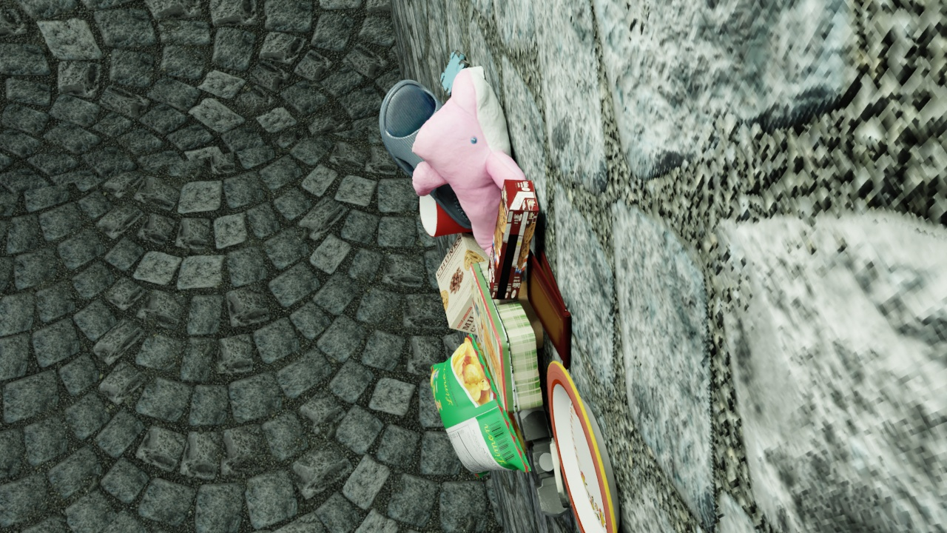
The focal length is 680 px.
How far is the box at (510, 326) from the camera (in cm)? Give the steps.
Opposite edges: (486, 262), (530, 409)
Actual span ~ 19.6 cm
Span in the image = sqrt((530 - 486)**2 + (409 - 262)**2) = 153 px
Depth = focal length * actual span / span in the image = 680 * 19.6 / 153 = 87.1 cm
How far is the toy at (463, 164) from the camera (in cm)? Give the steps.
Opposite edges: (490, 87), (418, 195)
Actual span ~ 16.2 cm
Span in the image = sqrt((490 - 418)**2 + (195 - 87)**2) = 130 px
Depth = focal length * actual span / span in the image = 680 * 16.2 / 130 = 84.7 cm
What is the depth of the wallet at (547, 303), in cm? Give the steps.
Opposite edges: (529, 260), (570, 358)
Actual span ~ 12.0 cm
Span in the image = sqrt((570 - 529)**2 + (358 - 260)**2) = 106 px
Depth = focal length * actual span / span in the image = 680 * 12.0 / 106 = 77.0 cm
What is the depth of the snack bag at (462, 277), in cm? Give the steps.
Opposite edges: (467, 234), (450, 328)
Actual span ~ 15.8 cm
Span in the image = sqrt((467 - 450)**2 + (328 - 234)**2) = 96 px
Depth = focal length * actual span / span in the image = 680 * 15.8 / 96 = 111.9 cm
